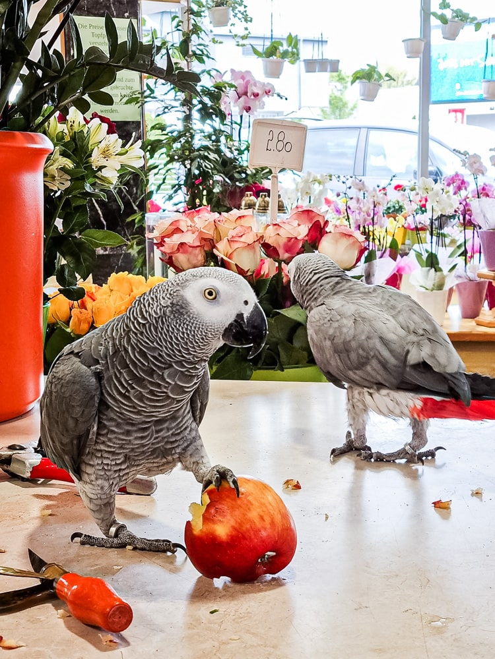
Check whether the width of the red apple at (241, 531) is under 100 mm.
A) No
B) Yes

B) Yes

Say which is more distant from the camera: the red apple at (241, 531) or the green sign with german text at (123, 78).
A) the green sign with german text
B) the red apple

A) the green sign with german text

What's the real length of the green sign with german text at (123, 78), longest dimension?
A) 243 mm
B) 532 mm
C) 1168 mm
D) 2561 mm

A) 243 mm

